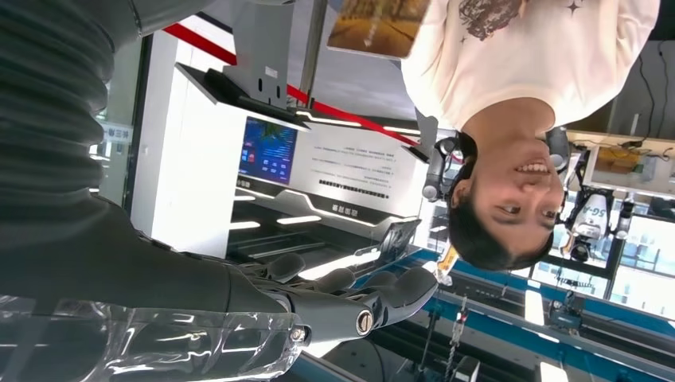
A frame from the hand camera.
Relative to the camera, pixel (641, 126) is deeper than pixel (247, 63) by 0.60m.
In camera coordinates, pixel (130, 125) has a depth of 3.34m.
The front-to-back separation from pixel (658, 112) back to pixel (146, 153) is 1.42m.
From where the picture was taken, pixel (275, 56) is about 1.36m away.
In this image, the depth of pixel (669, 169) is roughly 2.03m.
